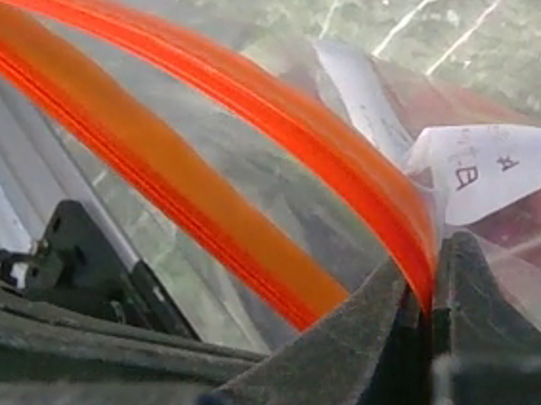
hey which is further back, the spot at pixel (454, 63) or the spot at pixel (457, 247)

spot at pixel (454, 63)

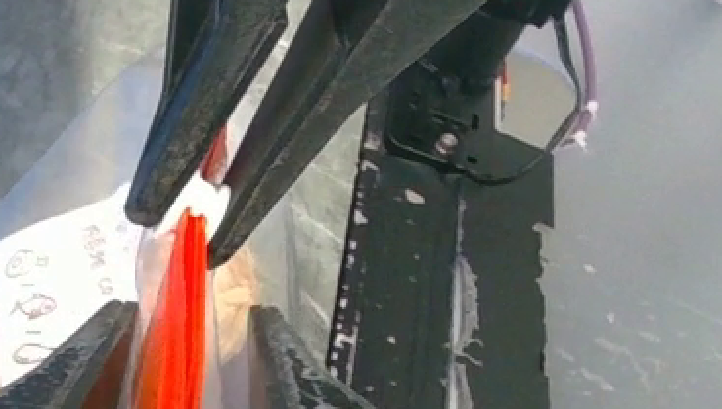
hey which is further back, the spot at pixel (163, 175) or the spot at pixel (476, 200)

spot at pixel (476, 200)

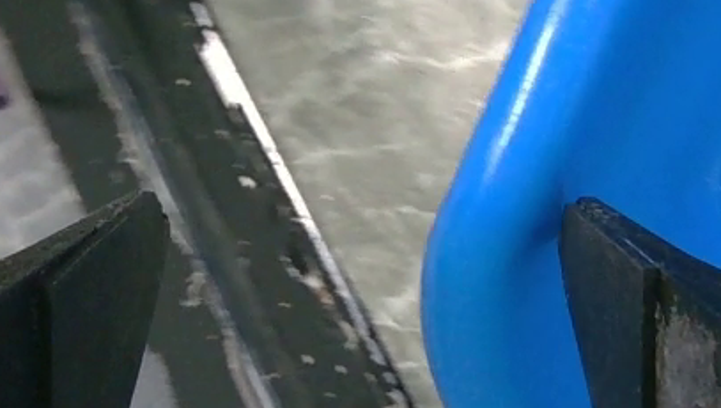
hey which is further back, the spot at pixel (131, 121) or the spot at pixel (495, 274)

spot at pixel (131, 121)

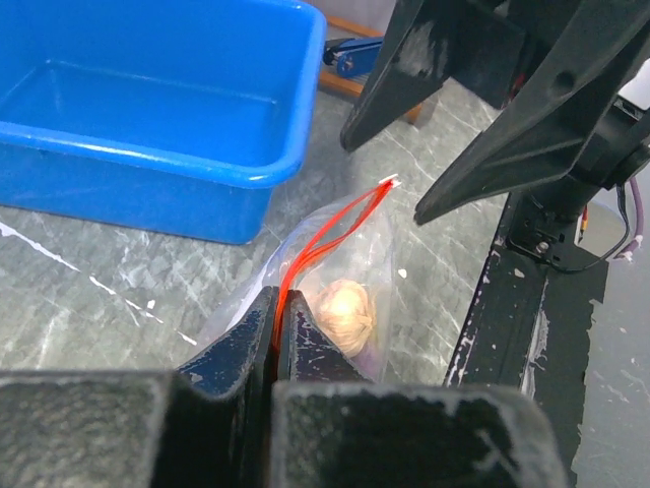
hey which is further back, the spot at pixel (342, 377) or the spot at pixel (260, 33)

spot at pixel (260, 33)

